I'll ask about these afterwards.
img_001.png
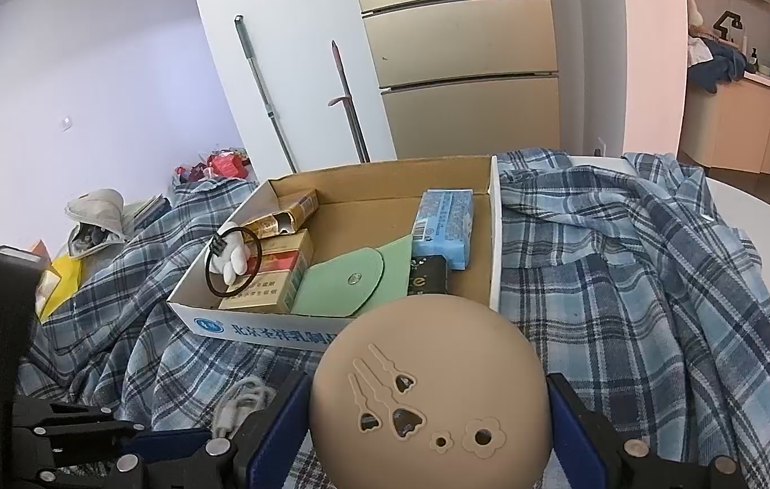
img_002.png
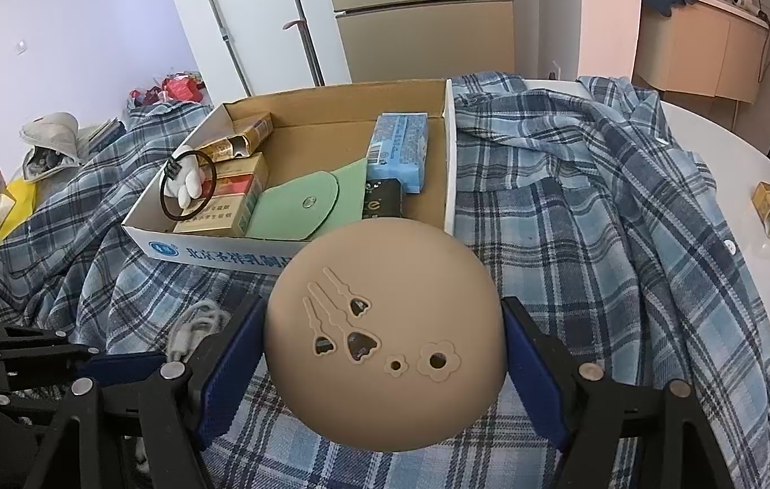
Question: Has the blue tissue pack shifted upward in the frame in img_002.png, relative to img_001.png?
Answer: yes

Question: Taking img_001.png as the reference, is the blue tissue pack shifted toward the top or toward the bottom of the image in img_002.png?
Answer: toward the top

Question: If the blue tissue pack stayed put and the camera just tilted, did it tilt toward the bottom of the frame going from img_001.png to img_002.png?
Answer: yes

